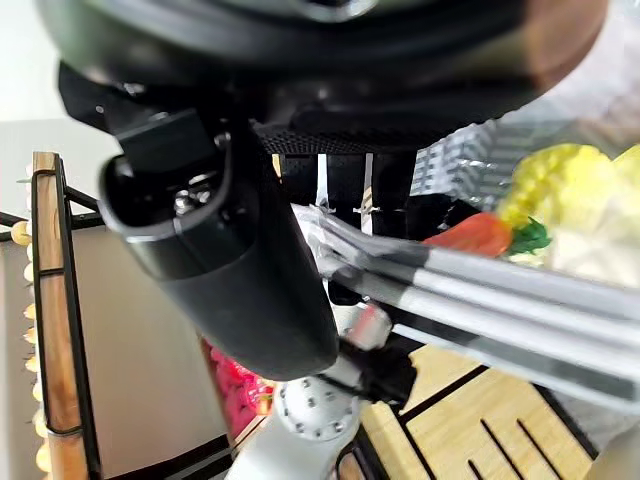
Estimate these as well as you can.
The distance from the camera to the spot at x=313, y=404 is 19.8 cm.
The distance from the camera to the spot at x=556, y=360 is 13.0 cm.
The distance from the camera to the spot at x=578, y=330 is 11.4 cm.
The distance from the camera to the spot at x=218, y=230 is 5.1 cm.
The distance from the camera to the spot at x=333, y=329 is 8.8 cm.
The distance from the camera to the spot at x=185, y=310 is 6.3 cm.
